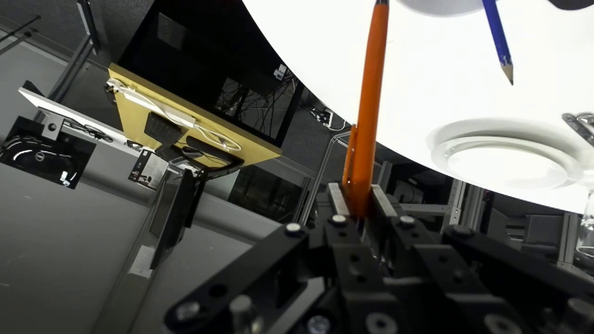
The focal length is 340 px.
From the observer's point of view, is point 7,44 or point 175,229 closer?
point 175,229

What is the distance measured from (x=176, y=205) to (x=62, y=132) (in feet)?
4.985

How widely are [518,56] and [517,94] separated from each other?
0.271 feet

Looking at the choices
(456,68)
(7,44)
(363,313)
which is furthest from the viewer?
(7,44)

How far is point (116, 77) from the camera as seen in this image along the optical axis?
3.285 feet

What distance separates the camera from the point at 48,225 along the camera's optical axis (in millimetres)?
2959

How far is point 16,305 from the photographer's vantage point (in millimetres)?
2863

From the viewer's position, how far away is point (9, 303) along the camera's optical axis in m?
2.845

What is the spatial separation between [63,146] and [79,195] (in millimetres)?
1119

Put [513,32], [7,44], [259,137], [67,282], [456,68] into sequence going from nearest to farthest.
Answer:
[513,32] → [456,68] → [259,137] → [7,44] → [67,282]

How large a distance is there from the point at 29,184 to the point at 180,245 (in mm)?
1384

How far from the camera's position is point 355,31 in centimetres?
46.6

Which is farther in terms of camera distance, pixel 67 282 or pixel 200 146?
pixel 67 282

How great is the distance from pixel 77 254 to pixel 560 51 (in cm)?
363.1

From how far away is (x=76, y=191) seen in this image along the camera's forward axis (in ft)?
10.000

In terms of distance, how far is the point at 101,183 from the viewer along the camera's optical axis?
10.259ft

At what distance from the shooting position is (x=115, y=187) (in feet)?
10.424

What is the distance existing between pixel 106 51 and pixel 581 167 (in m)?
3.081

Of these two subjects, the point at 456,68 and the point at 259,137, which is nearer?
the point at 456,68

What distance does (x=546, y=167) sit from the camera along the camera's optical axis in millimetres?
566

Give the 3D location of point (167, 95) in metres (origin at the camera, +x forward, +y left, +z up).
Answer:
(1.020, 0.393, 0.221)

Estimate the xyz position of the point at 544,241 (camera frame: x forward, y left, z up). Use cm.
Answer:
(249.2, -183.4, -54.4)

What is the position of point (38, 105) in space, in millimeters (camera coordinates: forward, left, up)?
(2027, 1561, 378)
